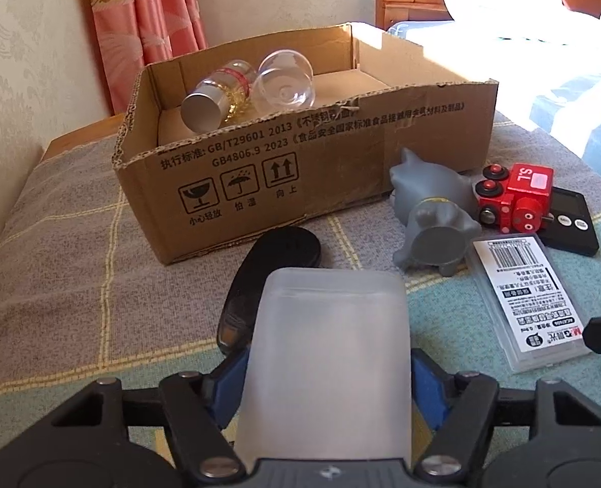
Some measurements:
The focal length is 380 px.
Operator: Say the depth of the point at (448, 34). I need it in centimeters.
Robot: ~104.5 centimeters
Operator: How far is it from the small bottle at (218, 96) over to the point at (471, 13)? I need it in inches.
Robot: ~49.8 inches
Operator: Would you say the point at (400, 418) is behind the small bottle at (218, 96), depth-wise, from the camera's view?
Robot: No
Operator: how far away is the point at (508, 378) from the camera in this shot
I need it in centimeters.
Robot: ~15.6 centimeters
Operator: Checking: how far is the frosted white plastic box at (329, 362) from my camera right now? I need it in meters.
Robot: ~0.116 meters
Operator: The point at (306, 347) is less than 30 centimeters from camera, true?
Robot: Yes
